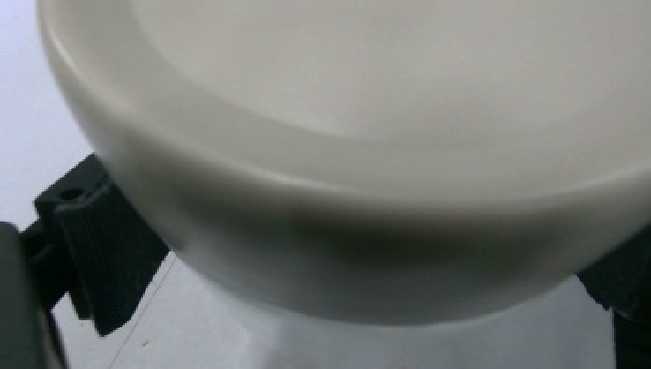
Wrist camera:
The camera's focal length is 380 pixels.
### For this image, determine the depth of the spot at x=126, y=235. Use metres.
The spot at x=126, y=235 sits about 0.077 m away.

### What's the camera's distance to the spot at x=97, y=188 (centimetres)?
It's 7.2 cm away.

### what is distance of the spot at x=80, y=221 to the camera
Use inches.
The depth is 2.6 in.

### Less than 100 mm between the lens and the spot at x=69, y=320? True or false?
False.

